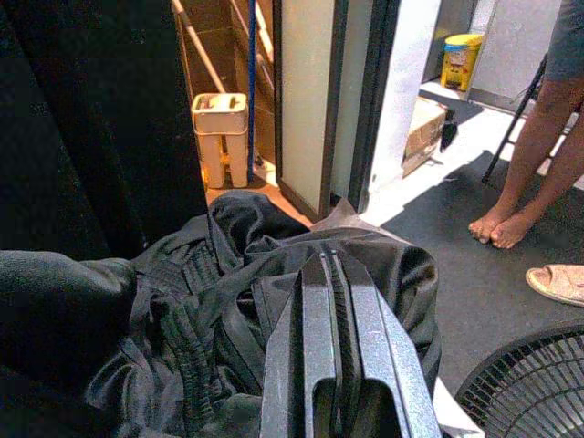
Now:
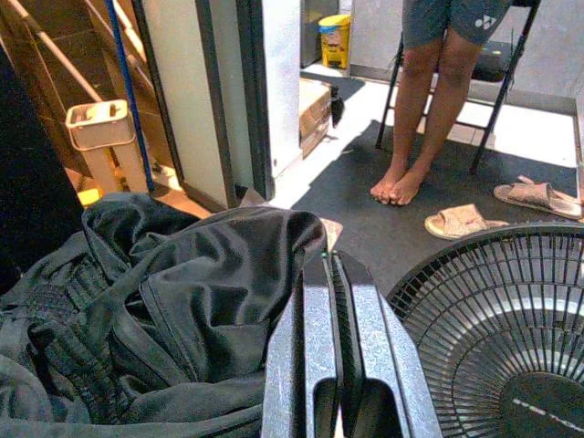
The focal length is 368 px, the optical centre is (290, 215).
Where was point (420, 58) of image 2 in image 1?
[559, 93]
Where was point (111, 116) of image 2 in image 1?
[230, 107]
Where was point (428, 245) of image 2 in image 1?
[525, 300]
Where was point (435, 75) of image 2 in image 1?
[575, 114]
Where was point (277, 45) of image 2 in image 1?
[403, 61]
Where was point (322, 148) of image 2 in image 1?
[424, 170]
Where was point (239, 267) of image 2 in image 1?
hidden
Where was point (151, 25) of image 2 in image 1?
[285, 29]
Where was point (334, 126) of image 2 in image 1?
[441, 150]
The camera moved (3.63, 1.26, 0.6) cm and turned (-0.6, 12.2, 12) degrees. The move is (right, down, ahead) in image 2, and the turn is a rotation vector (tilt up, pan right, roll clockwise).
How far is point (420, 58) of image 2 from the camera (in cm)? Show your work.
Match in image 1: (559, 93)
Lens distortion: small
Corrected for the turn = (559, 93) rotated by (0.6, -12.2, -12) degrees = (428, 62)
Disparity in x = 428 - 420 = 8 px, too small to triangulate
Depth ≈ 116.9 cm
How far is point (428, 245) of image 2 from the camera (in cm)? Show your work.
Match in image 1: (525, 300)
Lens distortion: small
Corrected for the turn = (525, 300) rotated by (0.6, -12.2, -12) degrees = (437, 250)
Disparity in x = 437 - 428 = 9 px, too small to triangulate
Depth ≈ 113.0 cm
